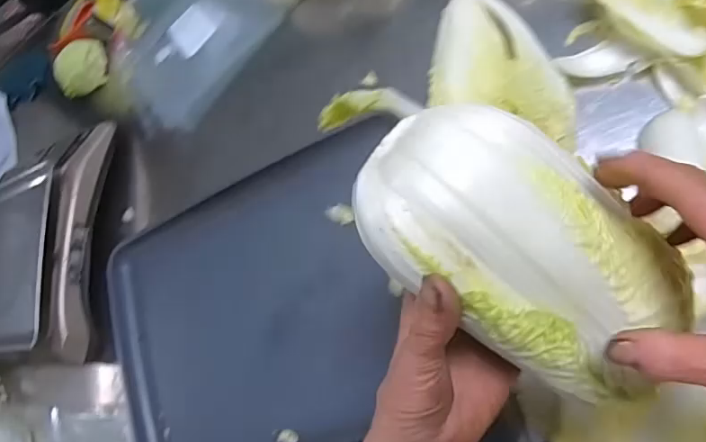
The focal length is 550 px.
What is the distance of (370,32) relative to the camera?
0.668m

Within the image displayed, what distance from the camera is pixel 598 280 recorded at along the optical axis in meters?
0.209

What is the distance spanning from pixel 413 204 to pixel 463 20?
38.5 centimetres

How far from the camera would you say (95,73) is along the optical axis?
818mm

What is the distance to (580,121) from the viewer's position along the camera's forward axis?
1.673ft

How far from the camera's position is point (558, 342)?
0.699ft

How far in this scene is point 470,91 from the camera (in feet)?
1.650

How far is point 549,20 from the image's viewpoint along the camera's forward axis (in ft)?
2.181

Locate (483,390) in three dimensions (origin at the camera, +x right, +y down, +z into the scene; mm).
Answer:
(65, 85, 263)

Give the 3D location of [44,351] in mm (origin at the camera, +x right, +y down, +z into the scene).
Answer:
(-416, 155, 637)

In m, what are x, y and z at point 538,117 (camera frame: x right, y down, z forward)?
(0.165, -0.098, 0.477)

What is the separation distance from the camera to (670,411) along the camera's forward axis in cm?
31.3

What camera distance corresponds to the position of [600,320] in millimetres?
211
